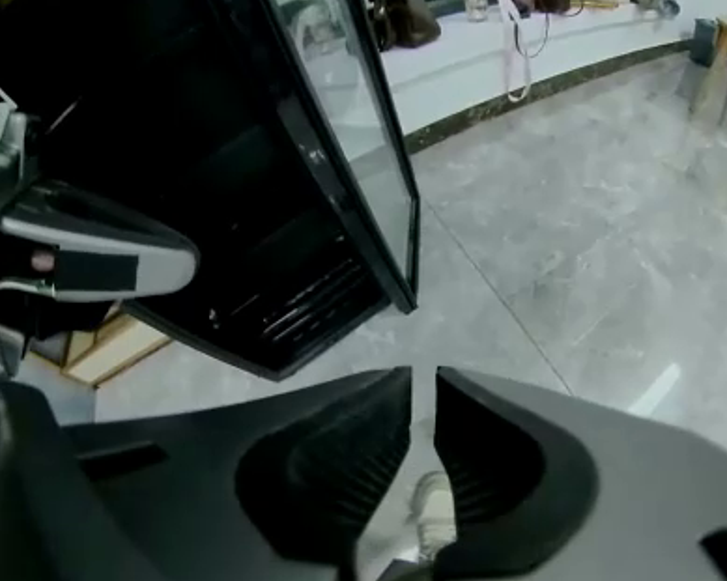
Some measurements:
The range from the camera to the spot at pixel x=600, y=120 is 29.9 in.
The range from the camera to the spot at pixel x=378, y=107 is 22.4 in.
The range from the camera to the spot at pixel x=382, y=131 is 23.7 in.
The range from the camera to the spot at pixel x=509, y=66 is 30.4 in.
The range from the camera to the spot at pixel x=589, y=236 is 24.1 in.
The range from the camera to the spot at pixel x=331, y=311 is 28.9 in.
